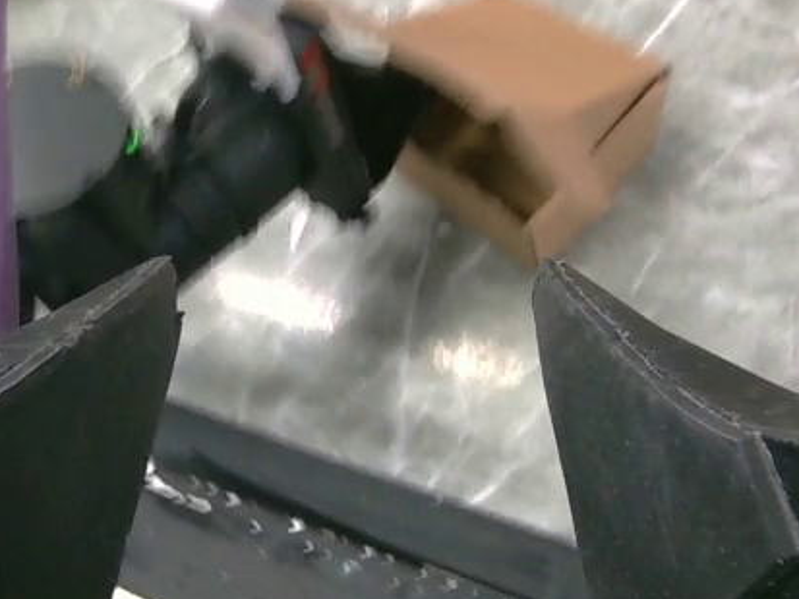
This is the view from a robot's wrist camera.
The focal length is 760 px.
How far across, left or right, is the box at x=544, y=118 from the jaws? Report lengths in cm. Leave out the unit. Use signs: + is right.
+6.5

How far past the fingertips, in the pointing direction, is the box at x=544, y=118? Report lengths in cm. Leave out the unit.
11.9

